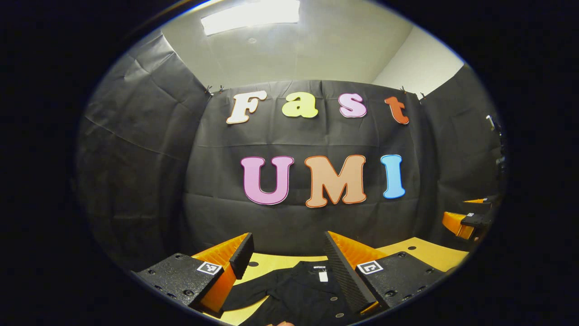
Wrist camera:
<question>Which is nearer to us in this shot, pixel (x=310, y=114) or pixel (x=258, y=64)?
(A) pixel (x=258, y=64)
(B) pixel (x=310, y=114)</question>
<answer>B</answer>
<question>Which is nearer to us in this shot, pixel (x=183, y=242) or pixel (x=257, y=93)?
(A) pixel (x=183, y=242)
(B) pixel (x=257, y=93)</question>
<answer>A</answer>
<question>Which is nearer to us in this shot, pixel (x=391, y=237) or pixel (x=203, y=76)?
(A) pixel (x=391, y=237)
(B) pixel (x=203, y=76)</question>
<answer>A</answer>
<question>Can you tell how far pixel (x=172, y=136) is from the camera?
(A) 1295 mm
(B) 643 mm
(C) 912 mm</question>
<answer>B</answer>
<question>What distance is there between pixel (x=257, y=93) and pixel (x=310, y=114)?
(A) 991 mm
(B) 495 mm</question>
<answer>B</answer>
